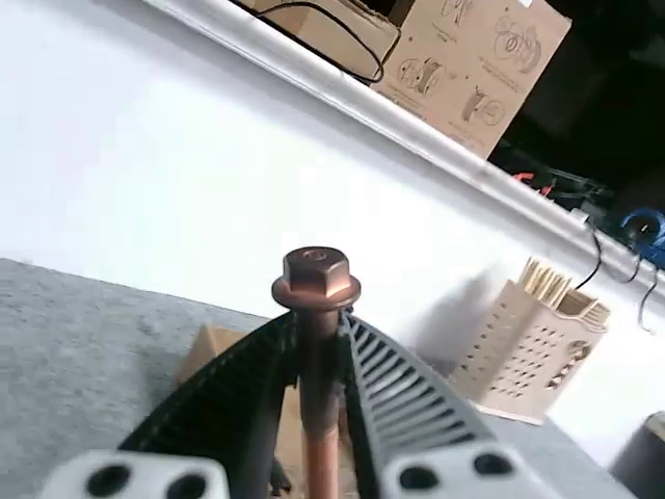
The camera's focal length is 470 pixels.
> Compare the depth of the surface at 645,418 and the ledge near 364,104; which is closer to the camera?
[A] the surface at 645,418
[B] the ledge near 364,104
[B]
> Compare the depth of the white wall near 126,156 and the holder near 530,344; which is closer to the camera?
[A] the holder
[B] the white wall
[B]
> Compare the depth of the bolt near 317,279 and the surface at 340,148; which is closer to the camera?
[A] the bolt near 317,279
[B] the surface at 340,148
[A]
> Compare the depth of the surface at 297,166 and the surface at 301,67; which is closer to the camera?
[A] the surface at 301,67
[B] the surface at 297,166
[A]
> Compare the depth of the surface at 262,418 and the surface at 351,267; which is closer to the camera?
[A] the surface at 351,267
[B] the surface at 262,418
[B]
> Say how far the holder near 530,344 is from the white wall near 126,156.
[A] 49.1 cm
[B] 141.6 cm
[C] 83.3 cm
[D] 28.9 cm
[A]
